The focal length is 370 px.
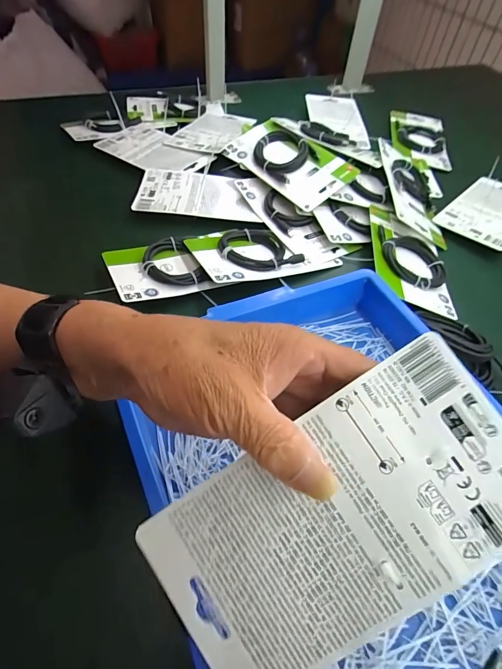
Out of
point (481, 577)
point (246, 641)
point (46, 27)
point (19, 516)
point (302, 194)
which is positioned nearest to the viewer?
point (246, 641)

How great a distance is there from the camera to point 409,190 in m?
0.502

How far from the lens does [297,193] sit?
50.5 cm

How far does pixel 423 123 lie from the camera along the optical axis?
2.318ft

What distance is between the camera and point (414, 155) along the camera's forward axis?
2.103ft

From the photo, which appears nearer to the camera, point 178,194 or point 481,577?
point 481,577

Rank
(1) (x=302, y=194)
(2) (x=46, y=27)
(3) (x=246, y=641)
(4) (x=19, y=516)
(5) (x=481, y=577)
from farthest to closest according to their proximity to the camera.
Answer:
1. (2) (x=46, y=27)
2. (1) (x=302, y=194)
3. (4) (x=19, y=516)
4. (5) (x=481, y=577)
5. (3) (x=246, y=641)

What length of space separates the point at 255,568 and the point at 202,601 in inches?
1.16

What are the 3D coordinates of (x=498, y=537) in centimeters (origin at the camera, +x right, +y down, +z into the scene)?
(11.1, 9.1, 16.8)

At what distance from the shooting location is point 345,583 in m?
0.174

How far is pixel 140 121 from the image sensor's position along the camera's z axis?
0.665 meters

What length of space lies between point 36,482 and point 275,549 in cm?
25.6

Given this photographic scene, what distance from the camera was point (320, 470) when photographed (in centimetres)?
16.4

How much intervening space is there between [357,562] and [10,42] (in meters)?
2.739

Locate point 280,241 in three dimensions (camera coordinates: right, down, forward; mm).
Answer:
(38, -121, 485)

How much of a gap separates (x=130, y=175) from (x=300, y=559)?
556 mm

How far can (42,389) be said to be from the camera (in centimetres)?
20.6

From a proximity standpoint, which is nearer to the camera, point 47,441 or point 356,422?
point 356,422

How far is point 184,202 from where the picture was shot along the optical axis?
1.705ft

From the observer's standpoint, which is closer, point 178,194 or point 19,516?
point 19,516

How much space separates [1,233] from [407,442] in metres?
0.621

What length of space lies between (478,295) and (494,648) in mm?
366

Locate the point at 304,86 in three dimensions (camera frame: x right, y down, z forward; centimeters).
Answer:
(12.2, -56.5, 85.3)
